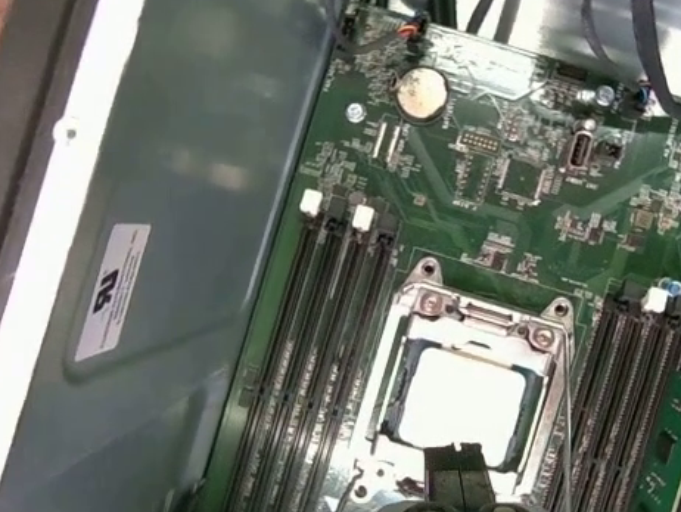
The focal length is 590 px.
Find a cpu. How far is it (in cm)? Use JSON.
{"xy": [462, 403], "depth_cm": 22.7}
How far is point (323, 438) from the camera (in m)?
0.234
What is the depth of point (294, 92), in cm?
21.3
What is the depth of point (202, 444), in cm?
23.3
